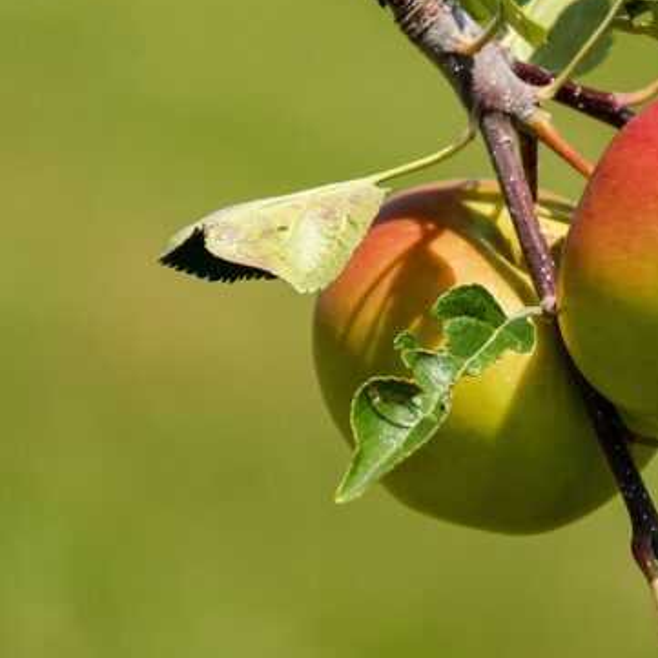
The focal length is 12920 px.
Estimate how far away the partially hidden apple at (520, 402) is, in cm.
280.1
